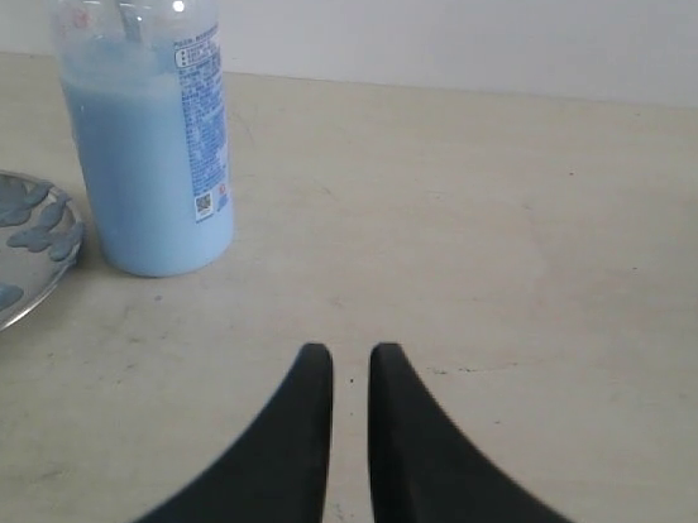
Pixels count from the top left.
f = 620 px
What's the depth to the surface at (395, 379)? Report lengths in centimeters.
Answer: 10.2 cm
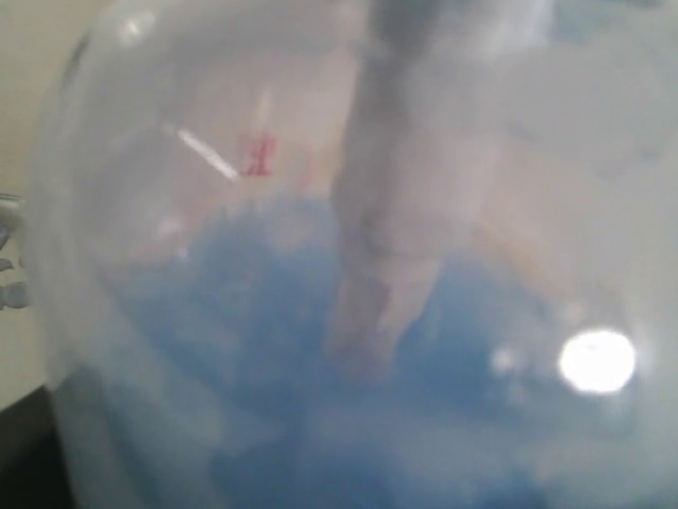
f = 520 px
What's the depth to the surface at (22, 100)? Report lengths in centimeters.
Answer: 32.9 cm
